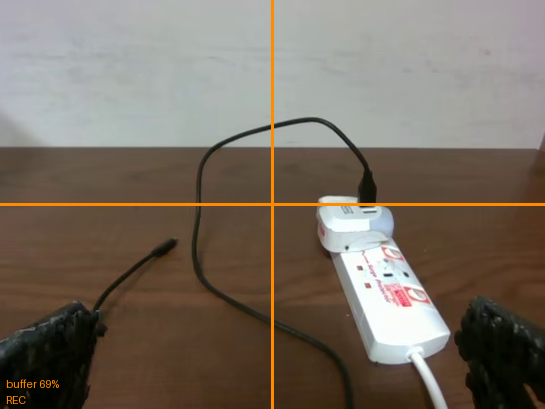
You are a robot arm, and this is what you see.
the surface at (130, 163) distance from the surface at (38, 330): 52.1cm.
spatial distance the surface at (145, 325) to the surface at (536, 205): 48.2cm.
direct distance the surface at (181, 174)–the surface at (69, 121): 20.5cm.
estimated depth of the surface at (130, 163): 56.0cm.
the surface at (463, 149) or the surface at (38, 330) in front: The surface at (38, 330).
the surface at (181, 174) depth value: 52.7cm.
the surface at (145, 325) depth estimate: 30.2cm.
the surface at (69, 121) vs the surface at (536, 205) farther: The surface at (69, 121).
